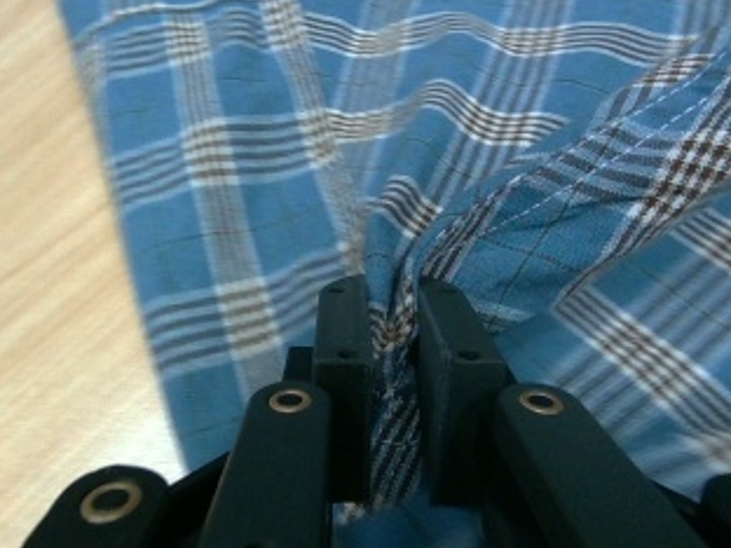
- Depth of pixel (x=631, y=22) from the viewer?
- ~134 mm
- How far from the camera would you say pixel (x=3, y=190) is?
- ~162 mm
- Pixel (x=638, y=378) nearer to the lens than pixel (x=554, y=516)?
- nope
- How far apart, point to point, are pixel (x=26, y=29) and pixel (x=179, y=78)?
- ~90 mm
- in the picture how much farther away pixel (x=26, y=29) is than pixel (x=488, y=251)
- ~94 mm
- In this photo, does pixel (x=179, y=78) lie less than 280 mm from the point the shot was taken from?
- yep
